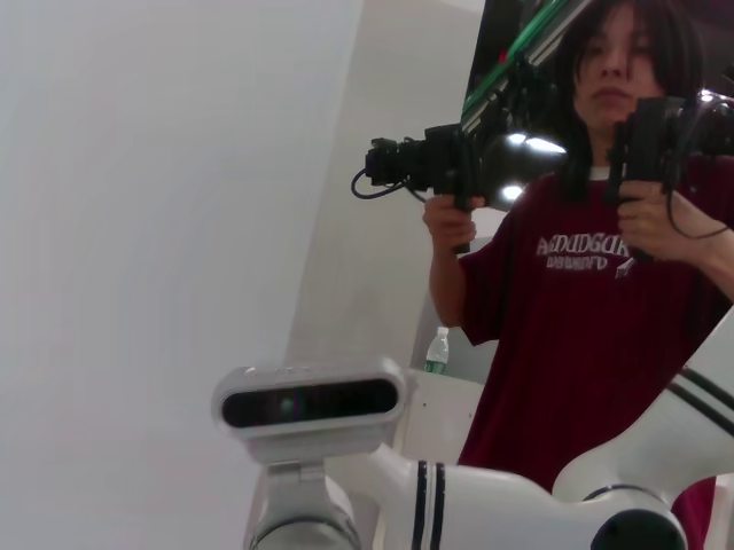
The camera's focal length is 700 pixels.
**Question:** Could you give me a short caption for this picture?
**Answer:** A person with long dark hair holds up two black handheld devices behind a white robot arm.

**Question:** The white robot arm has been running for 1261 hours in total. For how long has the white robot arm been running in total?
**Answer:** It has been running for 1261 hours.

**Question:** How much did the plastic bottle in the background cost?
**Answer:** I can't tell what the bottle cost from the photo.

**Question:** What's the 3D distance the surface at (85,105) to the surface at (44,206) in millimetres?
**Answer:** Roughly 119 millimeters

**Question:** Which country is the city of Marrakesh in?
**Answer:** Marrakesh is in Morocco.

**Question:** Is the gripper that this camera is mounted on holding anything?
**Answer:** No gripper fingers are clearly visible in this view, and nothing can be seen being held by one.

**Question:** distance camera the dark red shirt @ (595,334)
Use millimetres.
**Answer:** Roughly 1001 millimeters

